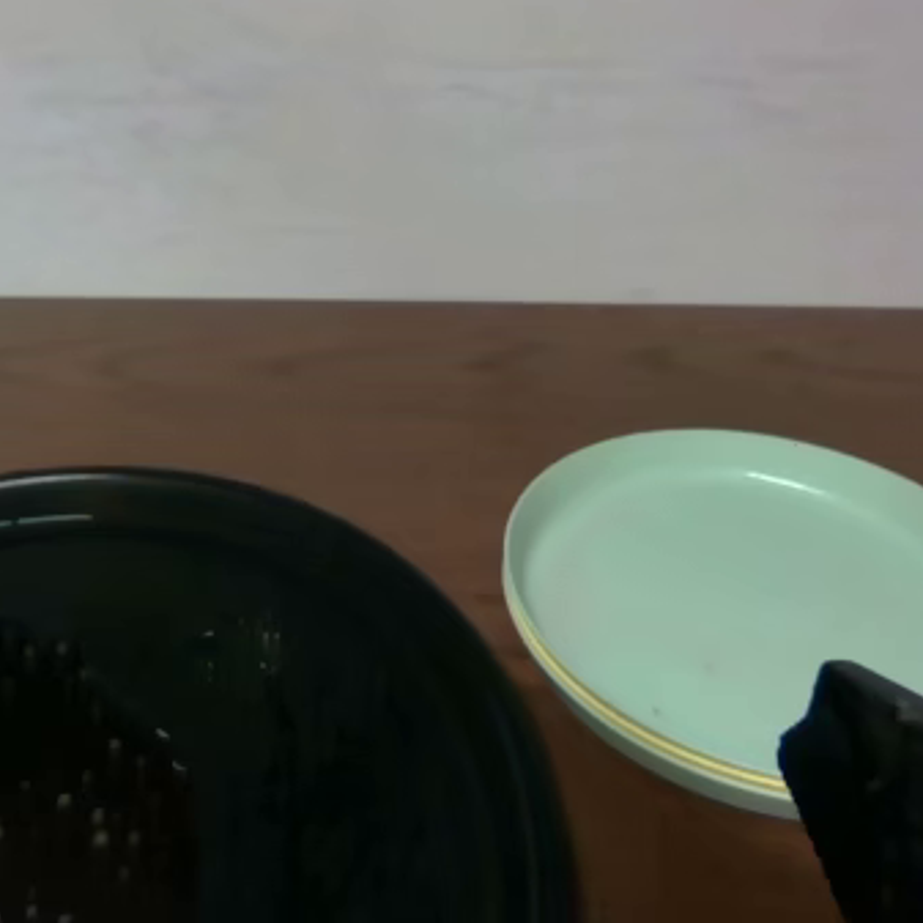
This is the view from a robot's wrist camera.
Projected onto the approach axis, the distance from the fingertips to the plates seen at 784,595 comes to 21.2 cm.
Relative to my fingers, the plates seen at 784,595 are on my right.
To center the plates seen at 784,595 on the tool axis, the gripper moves 17.0 cm right and 12.9 cm down.
